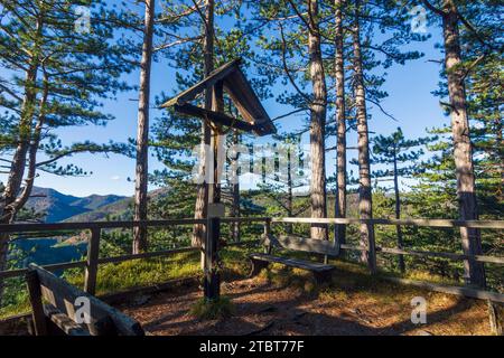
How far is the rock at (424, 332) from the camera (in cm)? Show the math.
Edge pixels: (415, 333), (433, 333)
Real span: about 26.0 cm
Span in the image = 433 - 415 = 18 px
Focal length: about 270 px
Depth = focal length * real span / span in the image = 270 * 26.0 / 18 = 390.0 cm
